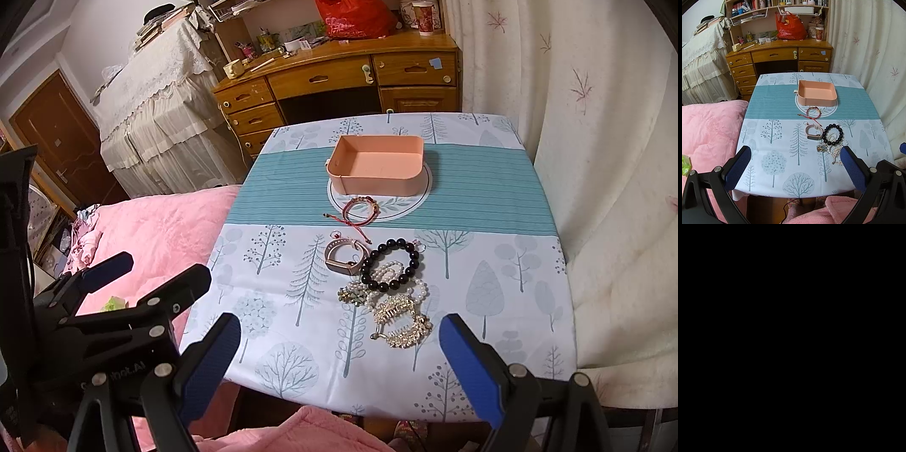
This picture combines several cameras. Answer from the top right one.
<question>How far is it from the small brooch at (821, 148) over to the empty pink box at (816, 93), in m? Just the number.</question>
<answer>0.282</answer>
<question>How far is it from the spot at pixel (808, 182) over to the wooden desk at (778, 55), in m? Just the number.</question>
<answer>1.081</answer>
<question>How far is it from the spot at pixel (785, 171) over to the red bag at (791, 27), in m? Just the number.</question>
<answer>1.177</answer>
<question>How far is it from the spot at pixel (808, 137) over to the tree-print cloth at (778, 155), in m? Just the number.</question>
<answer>0.123</answer>
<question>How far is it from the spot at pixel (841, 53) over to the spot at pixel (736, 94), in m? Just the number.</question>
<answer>1.398</answer>
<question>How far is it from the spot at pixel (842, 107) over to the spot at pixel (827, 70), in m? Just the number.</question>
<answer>0.777</answer>
